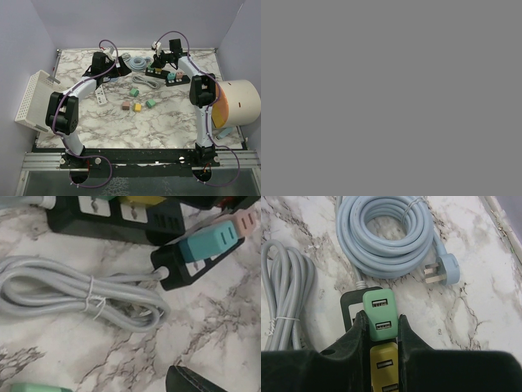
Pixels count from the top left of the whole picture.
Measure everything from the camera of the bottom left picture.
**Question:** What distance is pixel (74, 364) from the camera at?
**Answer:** 32.5 cm

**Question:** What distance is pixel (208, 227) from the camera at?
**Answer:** 39.4 cm

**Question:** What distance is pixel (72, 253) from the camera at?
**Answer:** 34.6 cm

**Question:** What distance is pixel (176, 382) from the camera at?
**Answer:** 13.7 cm

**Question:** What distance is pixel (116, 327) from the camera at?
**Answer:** 36.9 cm

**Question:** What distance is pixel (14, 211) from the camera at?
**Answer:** 30.9 cm

